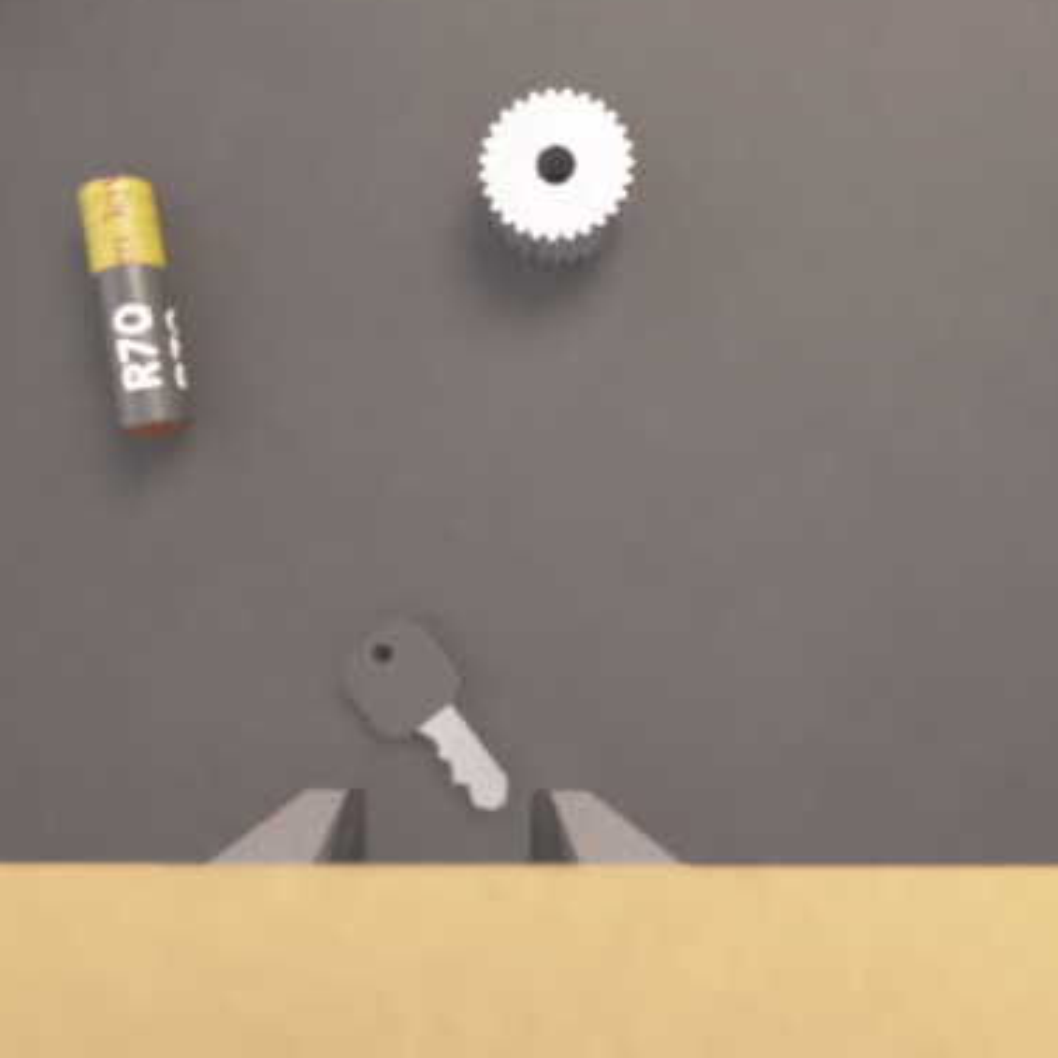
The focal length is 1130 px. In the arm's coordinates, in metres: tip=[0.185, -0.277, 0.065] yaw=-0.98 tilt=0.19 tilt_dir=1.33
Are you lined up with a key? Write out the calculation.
Key: pixel (422, 702)
Spot straight below the gripper: (499, 748)
Offset right in the picture ~ -0.016 m
Offset up in the picture ~ 0.009 m
Picture right, in the arm's axes = (cos(yaw), sin(yaw)) = (cos(-0.98), sin(-0.98)) = (0.557, -0.830)
Picture up, in the arm's axes = (-sin(yaw), cos(yaw)) = (0.830, 0.557)
Move = offset right * picture right + offset up * picture up = -0.016 * (0.557, -0.830) + 0.009 * (0.830, 0.557) = (-0.001, 0.018) m
Goal = tip + move = (0.185, -0.277) + (-0.001, 0.018) = (0.184, -0.259) m
Distance to move = sqrt((-0.001)**2 + 0.018**2) = 0.018 m
Lined up (within 0.02 m)? 0.018 < 0.02, so yes
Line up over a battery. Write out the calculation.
Battery: pixel (136, 307)
Spot straight below the gripper: (499, 748)
Offset right in the picture ~ -0.072 m
Offset up in the picture ~ 0.087 m
Picture right, in the arm's axes = (cos(yaw), sin(yaw)) = (cos(-0.98), sin(-0.98)) = (0.557, -0.830)
Picture up, in the arm's axes = (-sin(yaw), cos(yaw)) = (0.830, 0.557)
Move = offset right * picture right + offset up * picture up = -0.072 * (0.557, -0.830) + 0.087 * (0.830, 0.557) = (0.032, 0.108) m
Goal = tip + move = (0.185, -0.277) + (0.032, 0.108) = (0.217, -0.169) m
Distance to move = sqrt(0.032**2 + 0.108**2) = 0.113 m
Lined up before the move (within 0.02 m)? 0.113 >= 0.02, so no
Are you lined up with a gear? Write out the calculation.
Gear: pixel (551, 152)
Spot straight below the gripper: (499, 748)
Offset right in the picture ~ 0.009 m
Offset up in the picture ~ 0.116 m
Picture right, in the arm's axes = (cos(yaw), sin(yaw)) = (cos(-0.98), sin(-0.98)) = (0.557, -0.830)
Picture up, in the arm's axes = (-sin(yaw), cos(yaw)) = (0.830, 0.557)
Move = offset right * picture right + offset up * picture up = 0.009 * (0.557, -0.830) + 0.116 * (0.830, 0.557) = (0.101, 0.057) m
Goal = tip + move = (0.185, -0.277) + (0.101, 0.057) = (0.286, -0.220) m
Distance to move = sqrt(0.101**2 + 0.057**2) = 0.116 m
Lined up (within 0.02 m)? 0.116 >= 0.02, so no
